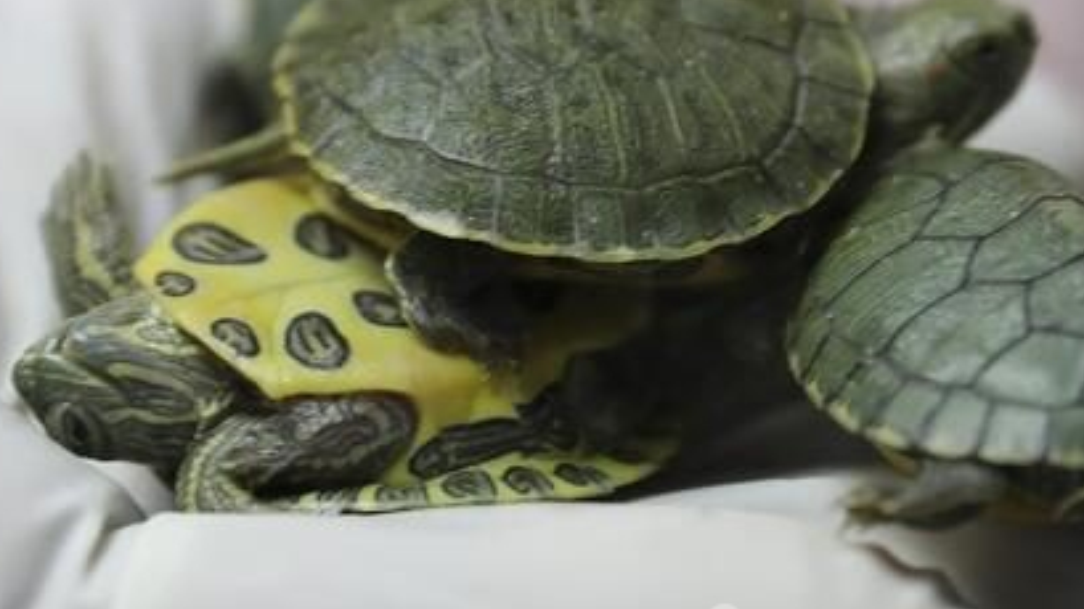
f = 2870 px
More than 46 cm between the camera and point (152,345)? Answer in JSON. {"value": false}
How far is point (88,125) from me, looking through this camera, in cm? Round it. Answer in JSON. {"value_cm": 22}
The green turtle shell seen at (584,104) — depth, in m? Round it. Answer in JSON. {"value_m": 0.19}
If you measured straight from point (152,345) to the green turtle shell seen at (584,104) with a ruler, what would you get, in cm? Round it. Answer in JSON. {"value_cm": 3}
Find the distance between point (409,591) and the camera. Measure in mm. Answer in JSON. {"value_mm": 172}
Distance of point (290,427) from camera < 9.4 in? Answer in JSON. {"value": true}
